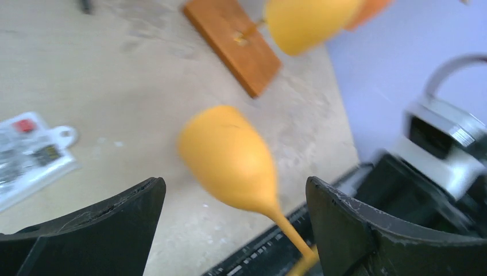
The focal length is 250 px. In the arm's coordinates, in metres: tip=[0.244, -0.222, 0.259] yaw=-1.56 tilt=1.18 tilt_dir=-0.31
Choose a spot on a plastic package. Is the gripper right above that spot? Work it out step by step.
Plastic package: at (38, 160)
Spot straight below the gripper: (133, 192)
Offset right in the image ≈ -0.108 m
Offset up in the image ≈ 0.033 m
Image right, in the arm's axes = (cos(yaw), sin(yaw)) = (cos(-1.56), sin(-1.56)) = (0.011, -1.000)
Image up, in the arm's axes = (-sin(yaw), cos(yaw)) = (1.000, 0.011)
Move = offset right × image right + offset up × image up = -0.108 × (0.011, -1.000) + 0.033 × (1.000, 0.011) = (0.032, 0.108) m
New position = tip + move = (0.244, -0.222) + (0.032, 0.108) = (0.276, -0.114) m
Length of the move = √(0.032² + 0.108²) = 0.113 m
Lined up (within 0.02 m)? 0.113 ≥ 0.02, so no
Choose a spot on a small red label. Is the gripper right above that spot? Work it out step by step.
Small red label: at (24, 126)
Spot straight below the gripper: (133, 192)
Offset right in the image ≈ -0.125 m
Offset up in the image ≈ 0.070 m
Image right, in the arm's axes = (cos(yaw), sin(yaw)) = (cos(-1.56), sin(-1.56)) = (0.011, -1.000)
Image up, in the arm's axes = (-sin(yaw), cos(yaw)) = (1.000, 0.011)
Move = offset right × image right + offset up × image up = -0.125 × (0.011, -1.000) + 0.070 × (1.000, 0.011) = (0.069, 0.126) m
New position = tip + move = (0.244, -0.222) + (0.069, 0.126) = (0.313, -0.096) m
Length of the move = √(0.069² + 0.126²) = 0.144 m
Lined up (within 0.02 m)? 0.144 ≥ 0.02, so no
